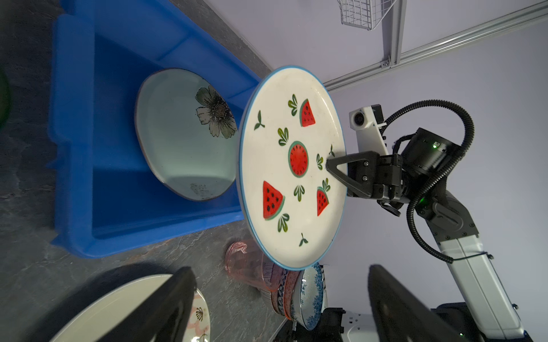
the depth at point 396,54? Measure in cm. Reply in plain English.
In camera coordinates, point 396,54 has a depth of 67.2 cm.
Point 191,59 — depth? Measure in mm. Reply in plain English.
The estimated depth of point 191,59 from the camera is 298 mm.
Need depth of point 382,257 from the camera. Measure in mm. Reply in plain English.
Point 382,257 is at a depth of 690 mm.
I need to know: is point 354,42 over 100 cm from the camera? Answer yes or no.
no
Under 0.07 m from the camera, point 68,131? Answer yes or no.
no
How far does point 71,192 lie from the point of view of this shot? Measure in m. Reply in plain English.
The range from the camera to point 71,192 is 0.129 m.
